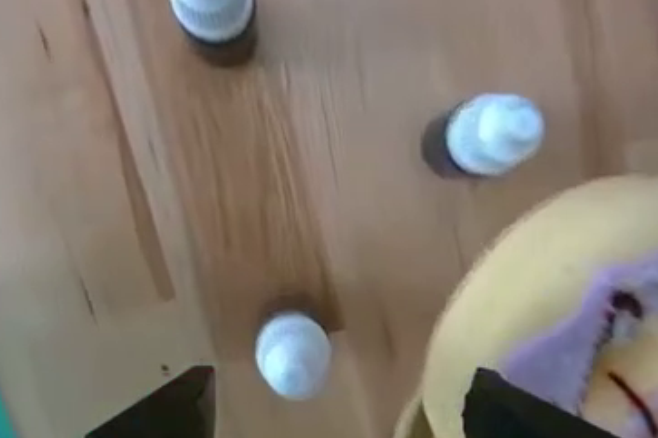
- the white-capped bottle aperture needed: 1.8 cm.
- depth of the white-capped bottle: 13.8 cm.
